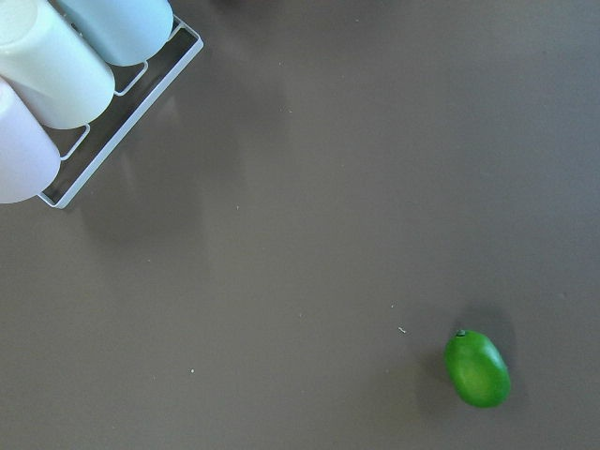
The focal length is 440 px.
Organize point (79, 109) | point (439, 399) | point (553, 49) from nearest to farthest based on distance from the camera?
point (79, 109) → point (439, 399) → point (553, 49)

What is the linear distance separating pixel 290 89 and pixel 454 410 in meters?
0.35

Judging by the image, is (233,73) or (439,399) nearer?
(439,399)

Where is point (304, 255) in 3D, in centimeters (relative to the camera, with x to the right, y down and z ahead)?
(0.4, 2.7, 42.9)

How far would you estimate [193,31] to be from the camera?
0.44 meters

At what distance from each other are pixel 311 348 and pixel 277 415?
0.07 m

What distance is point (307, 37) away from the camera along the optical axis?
1.476ft

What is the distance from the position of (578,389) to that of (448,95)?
0.31 meters

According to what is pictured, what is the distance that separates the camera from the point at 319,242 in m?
0.43

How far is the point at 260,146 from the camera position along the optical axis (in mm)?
441

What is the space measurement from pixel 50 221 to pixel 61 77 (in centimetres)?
17.4

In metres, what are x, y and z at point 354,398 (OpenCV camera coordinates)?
(0.052, 0.163, 0.415)

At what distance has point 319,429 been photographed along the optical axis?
16.30 inches

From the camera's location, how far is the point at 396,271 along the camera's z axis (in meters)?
0.42

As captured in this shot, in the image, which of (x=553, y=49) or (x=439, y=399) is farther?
(x=553, y=49)

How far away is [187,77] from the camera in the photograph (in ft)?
1.48

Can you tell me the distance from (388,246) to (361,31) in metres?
0.22

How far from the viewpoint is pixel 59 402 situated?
0.42 m

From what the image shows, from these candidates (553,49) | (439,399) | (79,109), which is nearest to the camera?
(79,109)

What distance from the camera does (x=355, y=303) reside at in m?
0.42

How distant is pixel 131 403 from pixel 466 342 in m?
0.32

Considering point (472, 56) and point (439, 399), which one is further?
point (472, 56)

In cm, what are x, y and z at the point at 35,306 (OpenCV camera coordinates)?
(-26.5, 7.9, 43.5)
